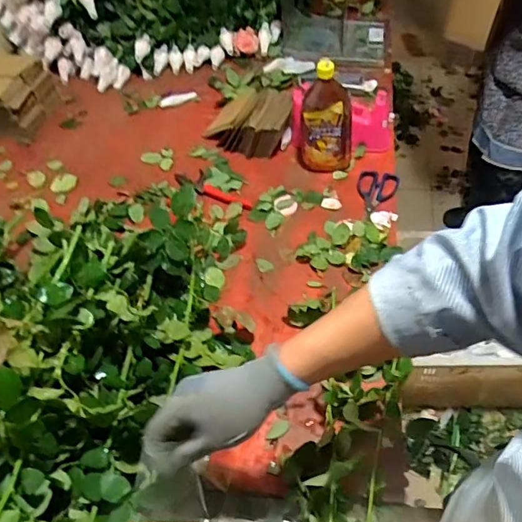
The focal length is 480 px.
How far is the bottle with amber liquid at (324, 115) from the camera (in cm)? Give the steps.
Edges: (324, 58), (324, 173)
Physical size ~ 22.4 cm
Apparent size = 173 - 58 = 115 px
Depth = focal length * physical size / apparent size = 480 * 22.4 / 115 = 93.5 cm
